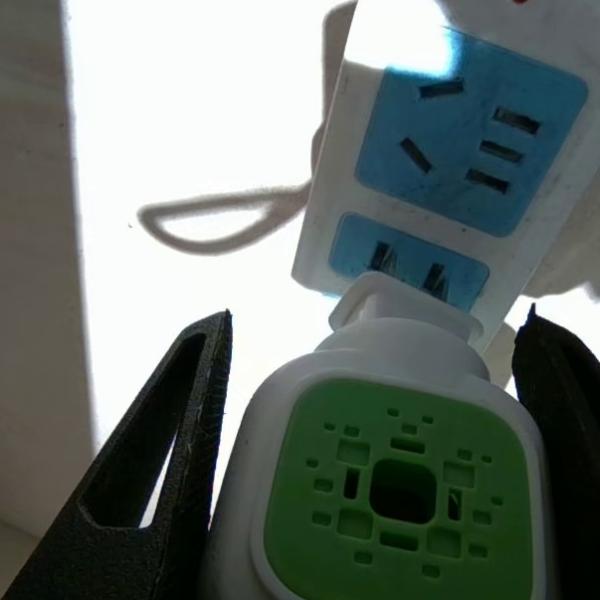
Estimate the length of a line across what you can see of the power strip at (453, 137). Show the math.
Physical size ≈ 5.1 cm
Opposite edges: (332, 104), (592, 176)
Size in the image = √((592 - 332)² + (176 - 104)²) = 270 px
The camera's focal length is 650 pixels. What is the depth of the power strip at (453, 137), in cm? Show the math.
Depth = focal length · physical size / size in the image = 650 · 5.1 / 270 = 12.3 cm
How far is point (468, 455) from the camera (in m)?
0.086
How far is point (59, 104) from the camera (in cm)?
18.3
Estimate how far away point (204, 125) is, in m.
0.171
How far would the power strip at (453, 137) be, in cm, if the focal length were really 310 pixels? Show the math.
Depth = focal length · physical size / size in the image = 310 · 5.1 / 270 = 5.9 cm
